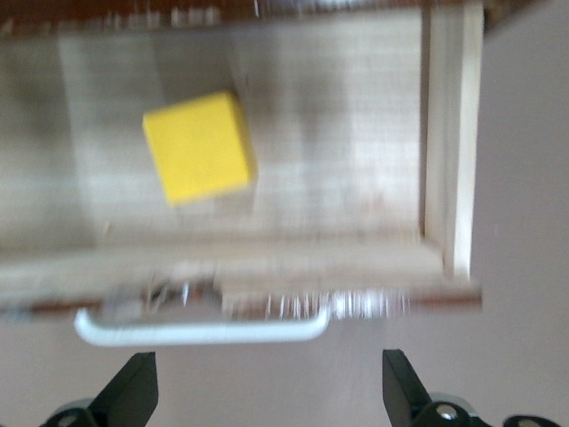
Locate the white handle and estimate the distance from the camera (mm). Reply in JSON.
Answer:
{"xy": [202, 327], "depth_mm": 254}

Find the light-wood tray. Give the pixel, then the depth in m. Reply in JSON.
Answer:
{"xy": [362, 167], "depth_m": 0.259}

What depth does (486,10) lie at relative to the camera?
19.0cm

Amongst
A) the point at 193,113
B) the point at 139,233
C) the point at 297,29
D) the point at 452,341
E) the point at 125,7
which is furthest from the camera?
the point at 452,341

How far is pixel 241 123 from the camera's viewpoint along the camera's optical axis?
234 millimetres

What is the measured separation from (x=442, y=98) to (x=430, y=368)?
0.990 ft

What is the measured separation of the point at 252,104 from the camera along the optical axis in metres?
0.255

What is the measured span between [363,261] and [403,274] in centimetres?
2.6

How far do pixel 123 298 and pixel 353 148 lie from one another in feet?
0.554

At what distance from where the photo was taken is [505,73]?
0.353 m

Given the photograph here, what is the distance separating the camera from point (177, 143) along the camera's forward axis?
21.0 centimetres

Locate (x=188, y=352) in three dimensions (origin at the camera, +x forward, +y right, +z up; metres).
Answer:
(0.413, -0.103, -0.149)

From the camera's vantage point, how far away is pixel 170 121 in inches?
8.18

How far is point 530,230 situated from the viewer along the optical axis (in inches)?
14.77

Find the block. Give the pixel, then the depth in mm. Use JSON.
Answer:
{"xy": [199, 146], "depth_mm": 210}

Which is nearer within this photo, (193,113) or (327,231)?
(193,113)

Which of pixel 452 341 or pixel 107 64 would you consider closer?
pixel 107 64

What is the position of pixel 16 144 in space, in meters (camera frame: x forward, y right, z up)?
(0.266, -0.183, 0.047)

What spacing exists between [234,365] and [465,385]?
249 mm

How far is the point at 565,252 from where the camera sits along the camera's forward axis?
0.377 m
